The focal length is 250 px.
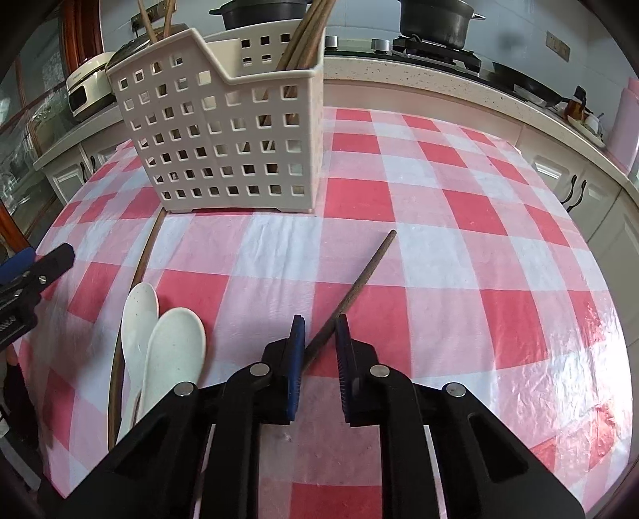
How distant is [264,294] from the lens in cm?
14.5

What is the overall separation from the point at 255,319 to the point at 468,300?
0.135m

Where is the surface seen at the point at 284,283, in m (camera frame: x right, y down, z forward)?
(-0.023, 0.012, 0.151)

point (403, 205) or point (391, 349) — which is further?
point (403, 205)

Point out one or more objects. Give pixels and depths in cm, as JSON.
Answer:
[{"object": "beige perforated utensil holder", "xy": [224, 135], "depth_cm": 13.5}, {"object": "dark chopstick", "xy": [359, 279], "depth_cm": 15.1}]

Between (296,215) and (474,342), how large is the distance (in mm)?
155

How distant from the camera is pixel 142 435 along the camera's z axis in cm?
4.2

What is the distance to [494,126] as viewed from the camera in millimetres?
338

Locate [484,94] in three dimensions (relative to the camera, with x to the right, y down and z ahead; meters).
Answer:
(0.288, -0.300, 0.283)

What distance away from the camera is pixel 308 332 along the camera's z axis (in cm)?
13.1

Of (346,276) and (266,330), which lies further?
(346,276)

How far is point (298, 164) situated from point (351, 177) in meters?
0.083

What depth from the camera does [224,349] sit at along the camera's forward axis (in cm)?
12.4

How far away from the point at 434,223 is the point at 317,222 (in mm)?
94

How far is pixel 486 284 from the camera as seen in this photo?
0.482 ft

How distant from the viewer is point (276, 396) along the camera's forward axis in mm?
70

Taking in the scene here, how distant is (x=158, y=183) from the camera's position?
0.167 metres

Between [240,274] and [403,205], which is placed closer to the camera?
[240,274]
